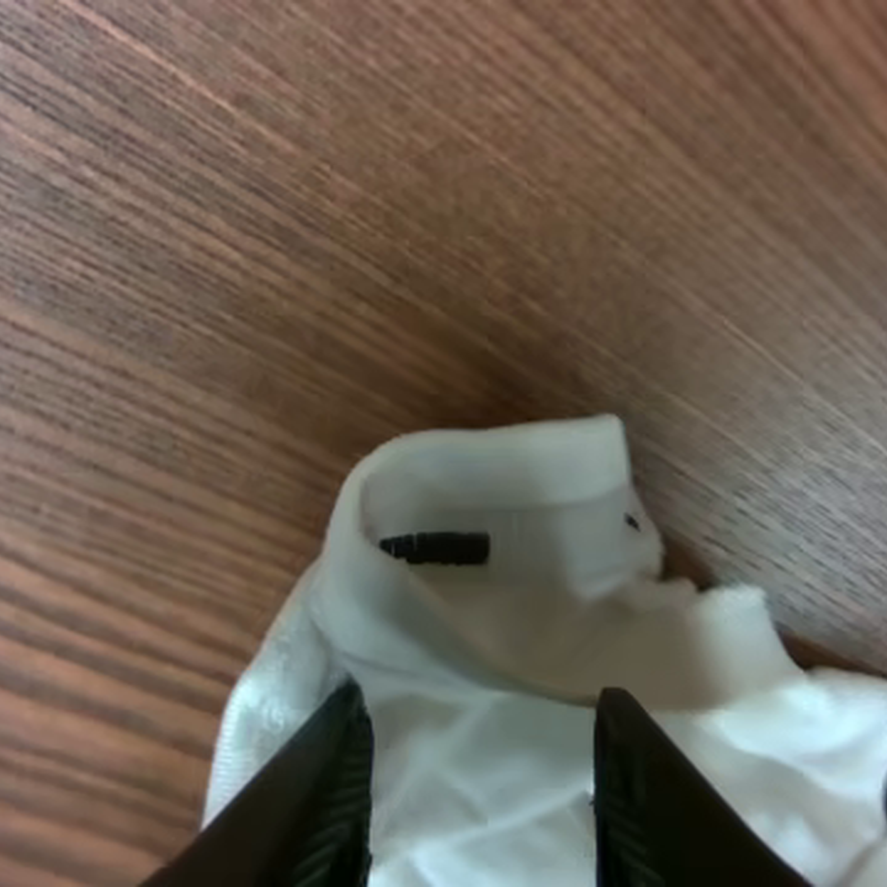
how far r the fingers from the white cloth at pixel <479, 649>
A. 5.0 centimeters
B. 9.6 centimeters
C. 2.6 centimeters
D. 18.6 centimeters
C. 2.6 centimeters
